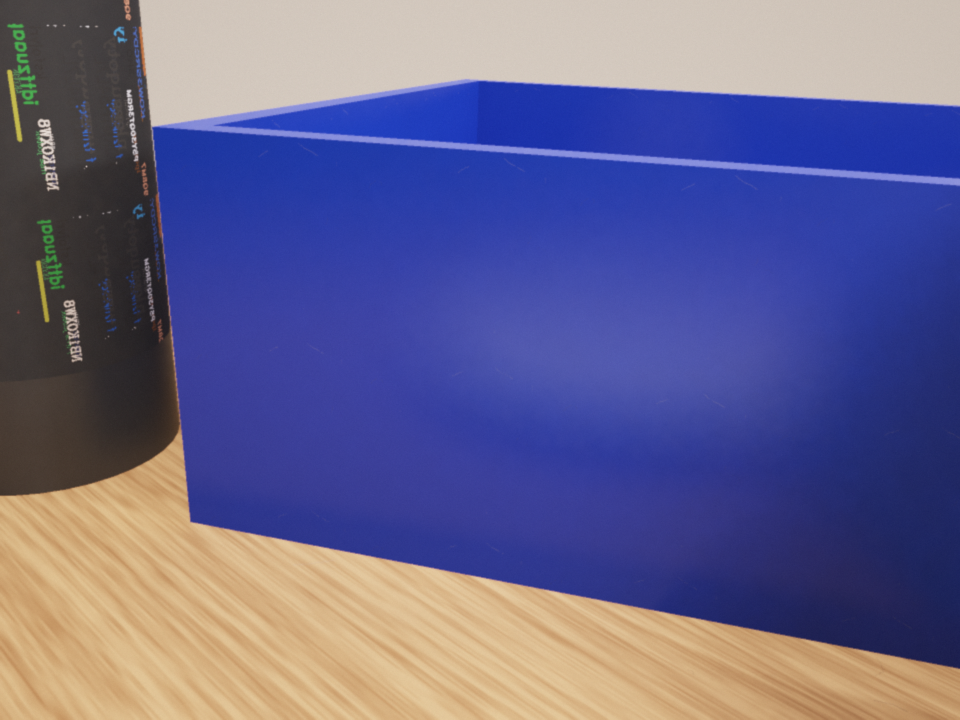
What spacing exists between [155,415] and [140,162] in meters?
0.088

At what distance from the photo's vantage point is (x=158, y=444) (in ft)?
1.014

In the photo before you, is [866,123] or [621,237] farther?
[866,123]

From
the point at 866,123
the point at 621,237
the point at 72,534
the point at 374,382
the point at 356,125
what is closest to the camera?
the point at 621,237

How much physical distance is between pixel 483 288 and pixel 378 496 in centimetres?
7.1

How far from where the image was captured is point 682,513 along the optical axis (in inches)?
8.82

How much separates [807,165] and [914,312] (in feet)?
0.949

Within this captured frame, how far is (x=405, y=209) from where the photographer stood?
215 mm

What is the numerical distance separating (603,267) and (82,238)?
0.533 ft

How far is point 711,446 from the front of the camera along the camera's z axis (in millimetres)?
216

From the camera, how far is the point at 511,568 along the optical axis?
0.799 ft

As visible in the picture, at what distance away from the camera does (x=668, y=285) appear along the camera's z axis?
205 mm

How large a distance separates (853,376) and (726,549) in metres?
0.056

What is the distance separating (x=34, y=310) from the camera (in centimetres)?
26.2

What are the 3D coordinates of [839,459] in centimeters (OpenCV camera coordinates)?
(8.7, 2.4, 20.8)

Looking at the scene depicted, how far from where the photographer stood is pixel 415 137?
39.4cm

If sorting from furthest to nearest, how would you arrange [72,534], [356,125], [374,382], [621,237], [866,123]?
[866,123] > [356,125] > [72,534] > [374,382] > [621,237]

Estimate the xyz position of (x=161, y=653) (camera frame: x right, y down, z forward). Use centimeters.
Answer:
(-7.9, 7.3, 21.3)

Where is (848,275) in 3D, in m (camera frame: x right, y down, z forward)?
(0.083, -0.019, 0.193)

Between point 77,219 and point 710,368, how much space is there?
0.626ft

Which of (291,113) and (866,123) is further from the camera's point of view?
(866,123)

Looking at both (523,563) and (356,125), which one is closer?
(523,563)

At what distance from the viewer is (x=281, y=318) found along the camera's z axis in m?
0.235
